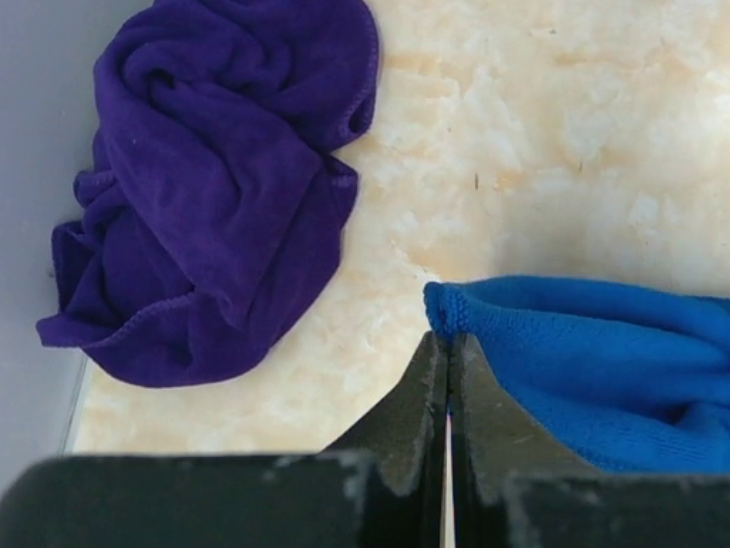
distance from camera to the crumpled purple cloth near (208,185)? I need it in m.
Approximately 0.332 metres.
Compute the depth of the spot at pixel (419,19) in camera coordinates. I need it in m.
The camera is 0.351 metres from the spot at pixel (419,19).
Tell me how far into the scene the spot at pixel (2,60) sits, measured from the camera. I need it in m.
The spot at pixel (2,60) sits about 0.363 metres away.
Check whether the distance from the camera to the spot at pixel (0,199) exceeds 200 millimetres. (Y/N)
Y
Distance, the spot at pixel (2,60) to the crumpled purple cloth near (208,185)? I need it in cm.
My estimate is 14.0 centimetres.
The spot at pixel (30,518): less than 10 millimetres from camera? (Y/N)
N
